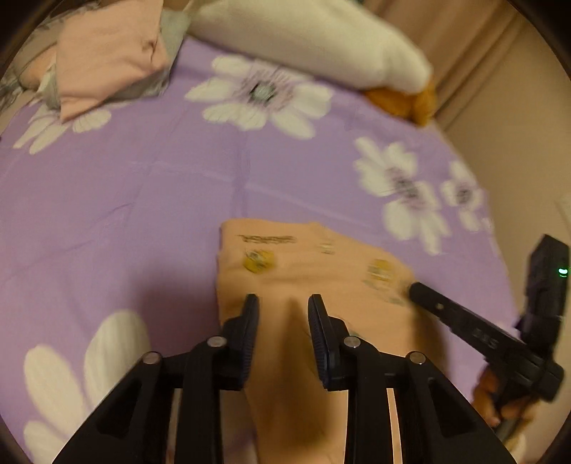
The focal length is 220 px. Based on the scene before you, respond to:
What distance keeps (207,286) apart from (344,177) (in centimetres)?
22.7

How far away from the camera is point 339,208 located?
0.245 metres

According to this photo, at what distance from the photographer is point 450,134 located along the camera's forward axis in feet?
3.348

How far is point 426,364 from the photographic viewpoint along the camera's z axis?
0.202 feet

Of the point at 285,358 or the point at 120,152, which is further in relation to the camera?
the point at 120,152

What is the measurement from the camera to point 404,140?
0.393 meters

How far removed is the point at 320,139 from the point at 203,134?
179mm

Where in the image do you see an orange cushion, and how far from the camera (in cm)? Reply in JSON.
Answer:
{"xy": [410, 100], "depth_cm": 33.8}

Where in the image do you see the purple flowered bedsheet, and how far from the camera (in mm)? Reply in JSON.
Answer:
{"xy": [125, 196], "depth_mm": 151}

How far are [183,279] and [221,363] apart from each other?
0.086 m

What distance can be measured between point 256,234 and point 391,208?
0.227m

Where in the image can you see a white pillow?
(321, 39)

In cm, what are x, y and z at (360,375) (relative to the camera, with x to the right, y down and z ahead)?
(2.5, 4.4, 6.1)

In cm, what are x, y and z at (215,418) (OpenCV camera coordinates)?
(-1.9, 4.8, 4.4)

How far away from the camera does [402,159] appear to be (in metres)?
0.398

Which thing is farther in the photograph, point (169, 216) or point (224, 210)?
point (224, 210)

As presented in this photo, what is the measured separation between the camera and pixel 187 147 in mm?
205

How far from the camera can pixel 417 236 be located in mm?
288

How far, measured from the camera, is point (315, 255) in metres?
0.165

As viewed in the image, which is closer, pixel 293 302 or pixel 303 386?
pixel 303 386
